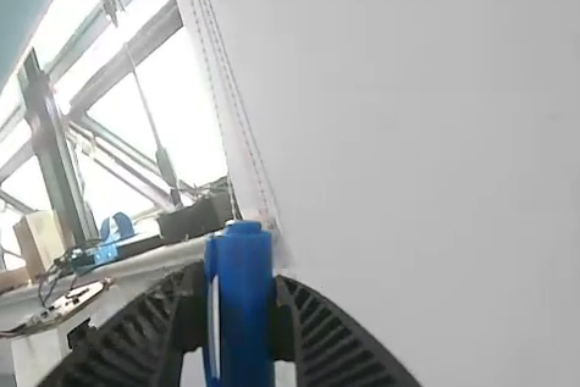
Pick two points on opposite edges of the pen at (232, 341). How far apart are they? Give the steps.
Real size: about 1.4 cm
Edges: (208, 341), (271, 341)
Size in pixels = 271 - 208 = 63 px
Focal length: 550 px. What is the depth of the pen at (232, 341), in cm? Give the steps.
Depth = focal length * real size / size in pixels = 550 * 1.4 / 63 = 12.2 cm
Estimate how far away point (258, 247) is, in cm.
12.4
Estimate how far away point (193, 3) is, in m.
0.686
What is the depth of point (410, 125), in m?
0.502
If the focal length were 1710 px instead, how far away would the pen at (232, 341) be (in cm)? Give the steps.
Depth = focal length * real size / size in pixels = 1710 * 1.4 / 63 = 38.0 cm
